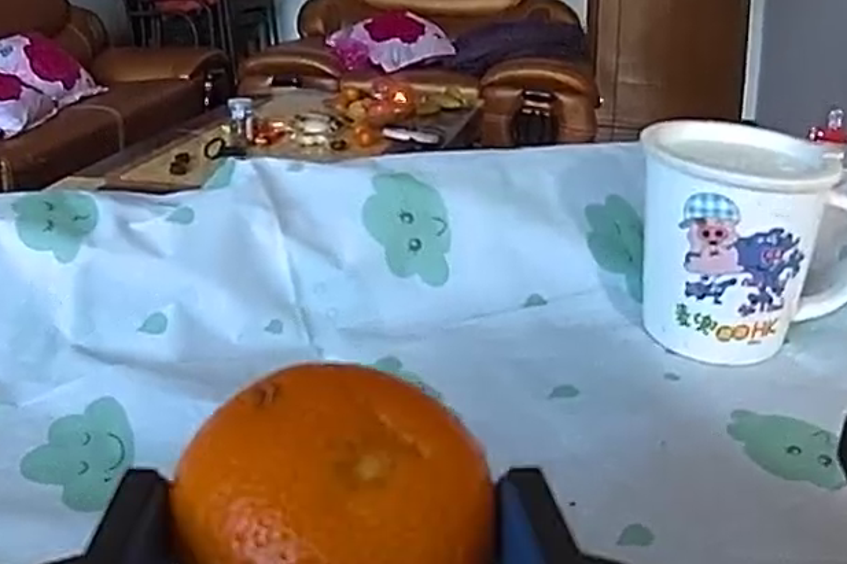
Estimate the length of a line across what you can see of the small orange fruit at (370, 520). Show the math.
Actual span ≈ 4.3 cm
Edges: (172, 520), (493, 520)
Apparent span = 493 − 172 = 321 px
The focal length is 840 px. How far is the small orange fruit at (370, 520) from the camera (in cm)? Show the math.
Distance from the camera = focal length × actual span / apparent span = 840 × 4.3 / 321 = 11.3 cm
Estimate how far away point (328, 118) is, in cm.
222.5
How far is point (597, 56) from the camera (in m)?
4.144
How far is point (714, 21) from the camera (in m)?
3.929
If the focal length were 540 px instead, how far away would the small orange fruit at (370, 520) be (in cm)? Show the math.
Distance from the camera = focal length × actual span / apparent span = 540 × 4.3 / 321 = 7.2 cm
